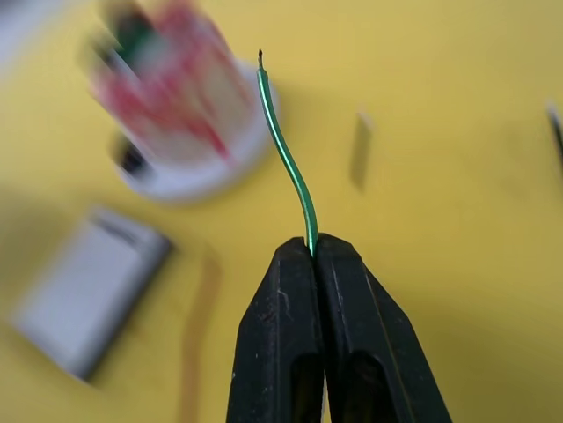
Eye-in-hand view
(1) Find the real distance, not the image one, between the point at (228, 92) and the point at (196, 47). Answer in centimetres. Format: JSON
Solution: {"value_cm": 2.8}
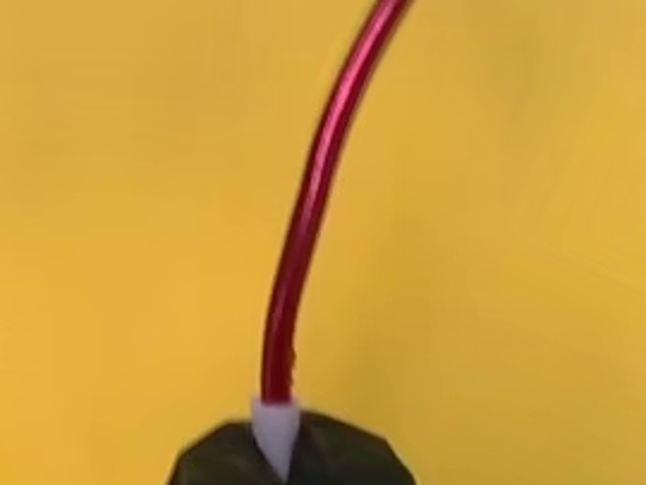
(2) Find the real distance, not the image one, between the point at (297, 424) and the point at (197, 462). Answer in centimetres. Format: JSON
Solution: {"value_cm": 1.2}
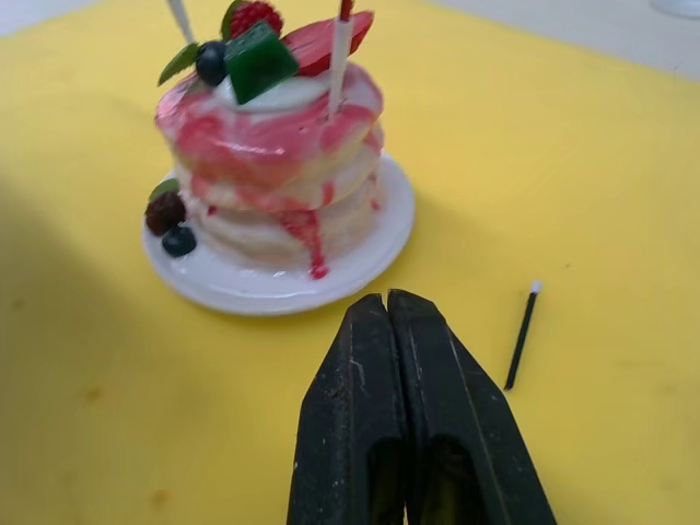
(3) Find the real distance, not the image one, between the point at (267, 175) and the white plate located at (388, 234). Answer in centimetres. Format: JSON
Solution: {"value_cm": 6.2}
